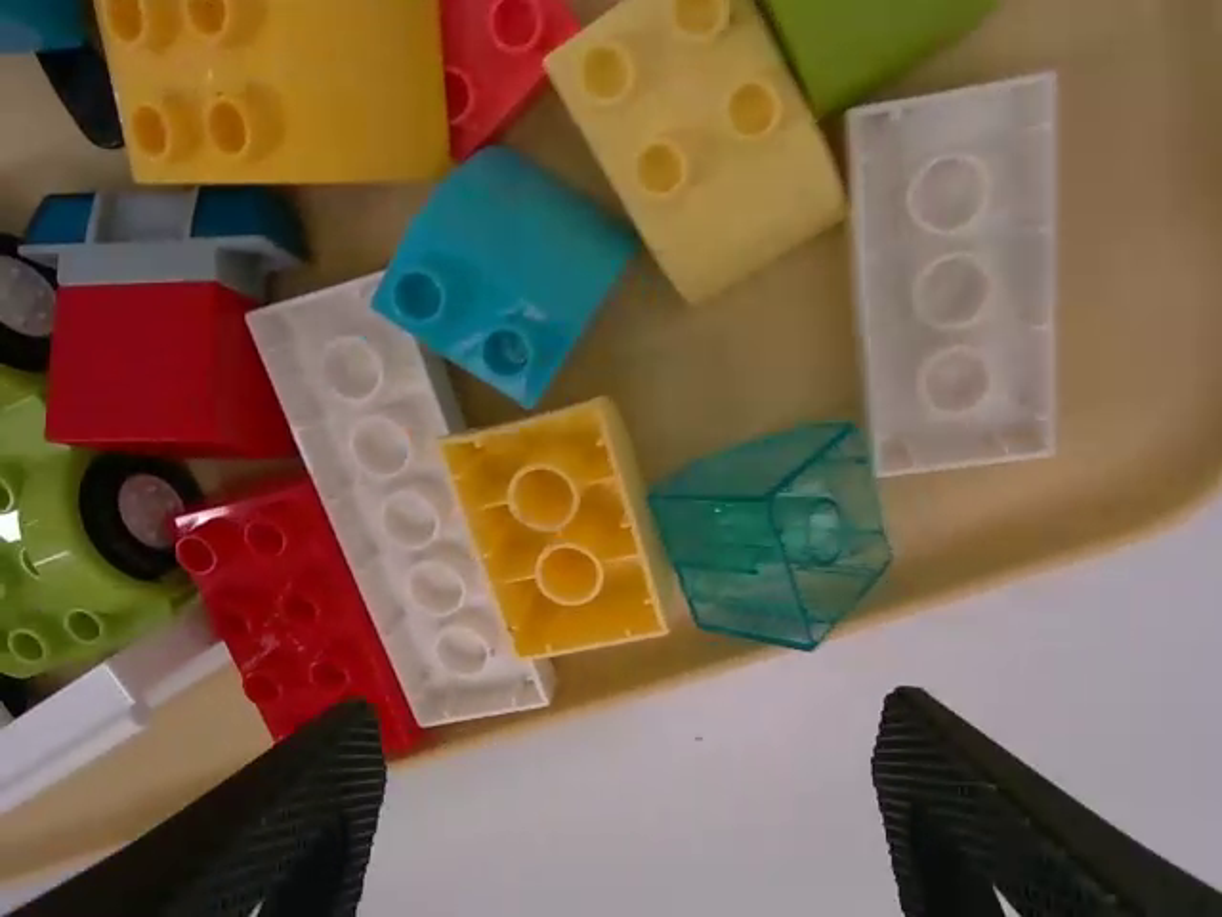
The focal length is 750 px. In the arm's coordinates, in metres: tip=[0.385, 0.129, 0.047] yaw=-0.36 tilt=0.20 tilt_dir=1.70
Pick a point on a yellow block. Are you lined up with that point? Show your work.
Yellow block: pixel (239, 90)
Where the gripper would land: (654, 574)
Offset right in the picture ≈ -0.064 m
Offset up in the picture ≈ 0.084 m
Picture right, in the arm's axes = (cos(yaw), sin(yaw)) = (cos(-0.36), sin(-0.36)) = (0.936, -0.352)
Picture up, in the arm's axes = (-sin(yaw), cos(yaw)) = (0.352, 0.936)
Move = offset right × picture right + offset up × picture up = -0.064 × (0.936, -0.352) + 0.084 × (0.352, 0.936) = (-0.030, 0.101) m
Goal = tip + move = (0.385, 0.129) + (-0.030, 0.101) = (0.355, 0.230) m
Length of the move = √((-0.030)² + 0.101²) = 0.105 m
Lined up (within 0.02 m)? 0.105 ≥ 0.02, so no
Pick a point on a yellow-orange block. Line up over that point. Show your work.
Yellow-orange block: pixel (548, 488)
Where the gripper would land: (654, 574)
Offset right in the picture ≈ -0.019 m
Offset up in the picture ≈ 0.017 m
Picture right, in the arm's axes = (cos(yaw), sin(yaw)) = (cos(-0.36), sin(-0.36)) = (0.936, -0.352)
Picture up, in the arm's axes = (-sin(yaw), cos(yaw)) = (0.352, 0.936)
Move = offset right × picture right + offset up × picture up = -0.019 × (0.936, -0.352) + 0.017 × (0.352, 0.936) = (-0.012, 0.023) m
Goal = tip + move = (0.385, 0.129) + (-0.012, 0.023) = (0.373, 0.152) m
Length of the move = √((-0.012)² + 0.023²) = 0.026 m
Lined up before the move (within 0.02 m)? 0.026 ≥ 0.02, so no
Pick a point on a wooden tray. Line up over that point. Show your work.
Wooden tray: pixel (757, 362)
Where the gripper would land: (654, 574)
Offset right in the picture ≈ 0.020 m
Offset up in the picture ≈ 0.038 m
Picture right, in the arm's axes = (cos(yaw), sin(yaw)) = (cos(-0.36), sin(-0.36)) = (0.936, -0.352)
Picture up, in the arm's axes = (-sin(yaw), cos(yaw)) = (0.352, 0.936)
Move = offset right × picture right + offset up × picture up = 0.020 × (0.936, -0.352) + 0.038 × (0.352, 0.936) = (0.032, 0.029) m
Goal = tip + move = (0.385, 0.129) + (0.032, 0.029) = (0.417, 0.158) m
Length of the move = √(0.032² + 0.029²) = 0.043 m
Lined up before the move (within 0.02 m)? 0.043 ≥ 0.02, so no
